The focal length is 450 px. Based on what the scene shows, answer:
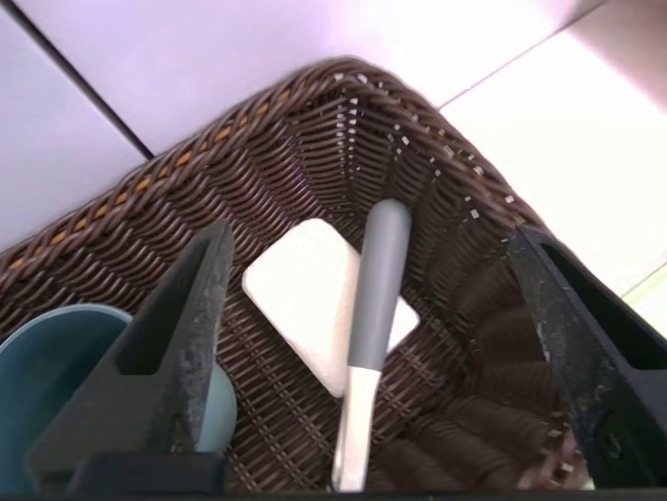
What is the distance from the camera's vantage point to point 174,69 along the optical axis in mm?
174

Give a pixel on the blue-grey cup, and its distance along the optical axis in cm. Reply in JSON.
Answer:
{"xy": [23, 390], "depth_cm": 17.5}

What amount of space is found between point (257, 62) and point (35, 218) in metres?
0.117

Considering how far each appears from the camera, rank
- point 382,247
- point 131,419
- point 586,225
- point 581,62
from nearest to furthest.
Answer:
1. point 131,419
2. point 382,247
3. point 586,225
4. point 581,62

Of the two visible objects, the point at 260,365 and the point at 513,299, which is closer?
the point at 513,299

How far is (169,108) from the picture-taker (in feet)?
0.614

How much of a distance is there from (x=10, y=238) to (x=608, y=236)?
0.321 m

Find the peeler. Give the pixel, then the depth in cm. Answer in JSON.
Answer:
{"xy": [372, 327], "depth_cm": 22.1}

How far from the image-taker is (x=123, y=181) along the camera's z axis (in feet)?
0.650

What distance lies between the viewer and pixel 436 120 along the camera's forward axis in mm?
194

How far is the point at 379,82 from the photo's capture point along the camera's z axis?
0.205 metres

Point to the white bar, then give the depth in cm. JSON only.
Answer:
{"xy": [309, 293], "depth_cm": 23.8}

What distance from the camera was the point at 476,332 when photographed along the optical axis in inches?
9.32

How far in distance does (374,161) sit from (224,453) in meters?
0.177

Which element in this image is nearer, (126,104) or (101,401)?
(101,401)

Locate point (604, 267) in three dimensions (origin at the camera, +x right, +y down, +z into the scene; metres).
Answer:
(0.165, 0.010, 0.270)

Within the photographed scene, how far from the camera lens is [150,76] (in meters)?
0.171

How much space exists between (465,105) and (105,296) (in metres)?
0.265

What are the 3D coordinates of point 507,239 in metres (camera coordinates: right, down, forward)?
(0.070, -0.004, 0.180)

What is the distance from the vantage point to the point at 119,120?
18.1 cm
